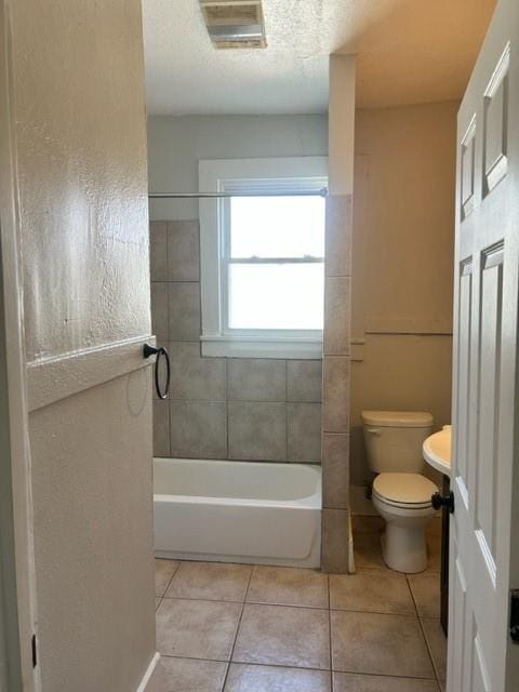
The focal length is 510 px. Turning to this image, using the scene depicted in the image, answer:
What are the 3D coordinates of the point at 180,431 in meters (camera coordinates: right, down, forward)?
(-0.53, 0.57, 3.42)

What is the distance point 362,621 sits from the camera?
2275mm

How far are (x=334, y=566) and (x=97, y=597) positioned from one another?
5.42ft

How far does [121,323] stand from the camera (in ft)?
4.75

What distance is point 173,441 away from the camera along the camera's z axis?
3432 millimetres

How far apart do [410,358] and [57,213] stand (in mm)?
2576

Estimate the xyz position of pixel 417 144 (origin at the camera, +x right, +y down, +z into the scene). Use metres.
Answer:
(0.95, -1.21, 3.10)

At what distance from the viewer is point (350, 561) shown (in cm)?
268

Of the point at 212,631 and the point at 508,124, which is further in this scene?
the point at 212,631

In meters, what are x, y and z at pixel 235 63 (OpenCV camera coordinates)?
(-0.12, -1.37, 2.49)

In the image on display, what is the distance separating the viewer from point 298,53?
238 cm

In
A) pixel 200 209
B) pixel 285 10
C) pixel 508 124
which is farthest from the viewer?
pixel 200 209

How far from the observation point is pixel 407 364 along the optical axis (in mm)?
3242

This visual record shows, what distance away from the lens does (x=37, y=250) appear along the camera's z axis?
3.33ft

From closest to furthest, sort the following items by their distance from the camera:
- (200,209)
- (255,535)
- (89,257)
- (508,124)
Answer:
(508,124) → (89,257) → (255,535) → (200,209)

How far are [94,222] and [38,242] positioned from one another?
275mm

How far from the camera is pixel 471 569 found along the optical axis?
1.16 m

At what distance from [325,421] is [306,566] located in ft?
2.59

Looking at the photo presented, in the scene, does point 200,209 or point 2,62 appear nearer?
point 2,62

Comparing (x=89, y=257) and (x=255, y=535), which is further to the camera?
(x=255, y=535)

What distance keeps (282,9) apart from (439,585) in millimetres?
2676

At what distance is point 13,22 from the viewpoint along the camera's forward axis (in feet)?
3.06

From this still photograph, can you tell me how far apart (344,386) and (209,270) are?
3.96 ft
